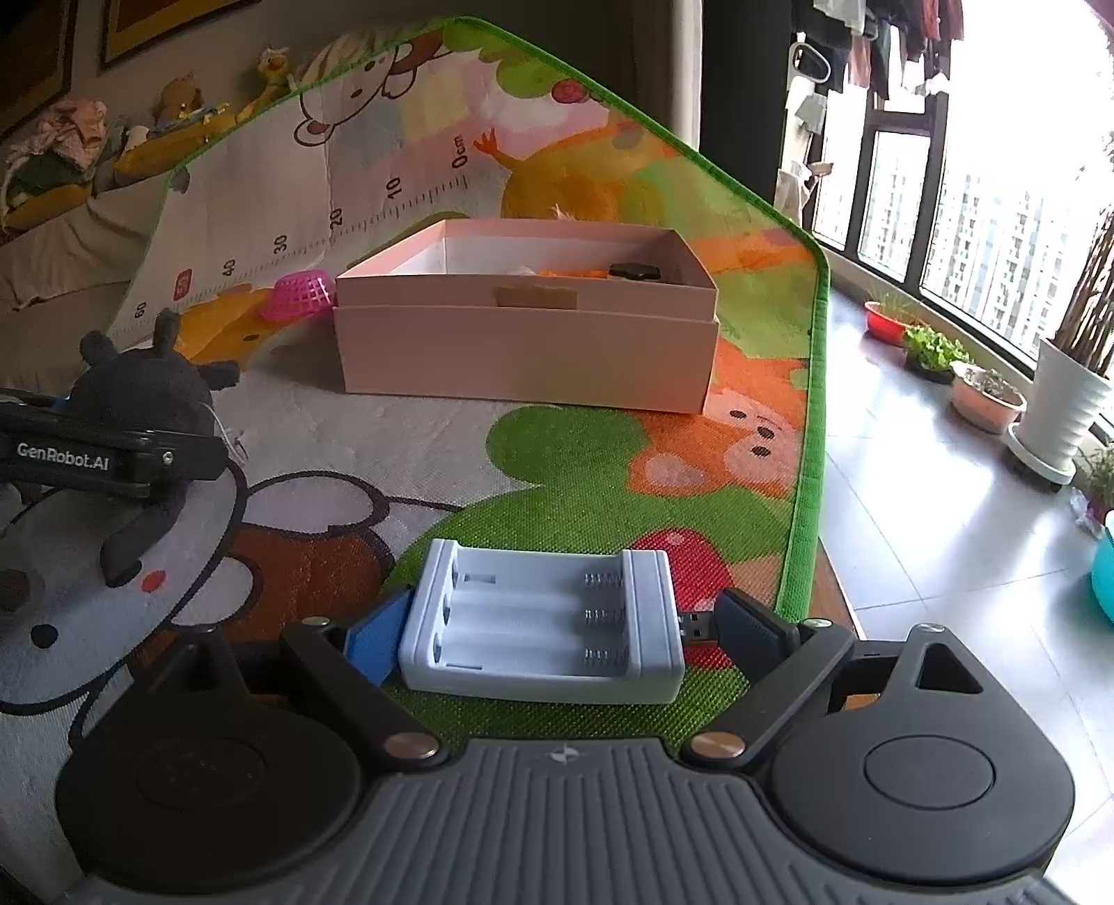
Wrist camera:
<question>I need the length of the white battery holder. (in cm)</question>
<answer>Judging from the image, the white battery holder is about 6.6 centimetres long.</answer>
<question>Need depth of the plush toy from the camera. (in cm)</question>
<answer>Looking through the camera, the plush toy is about 15.7 centimetres away.</answer>
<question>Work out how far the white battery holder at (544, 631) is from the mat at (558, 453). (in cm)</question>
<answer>The distance separating the white battery holder and the mat is roughly 11.8 centimetres.</answer>
